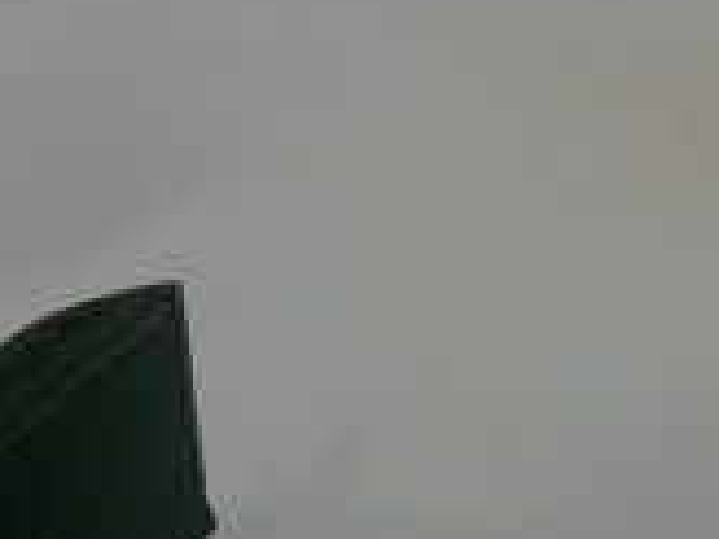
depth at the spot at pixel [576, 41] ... 32 centimeters
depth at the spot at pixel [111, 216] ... 25 centimeters
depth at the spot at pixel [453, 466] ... 19 centimeters
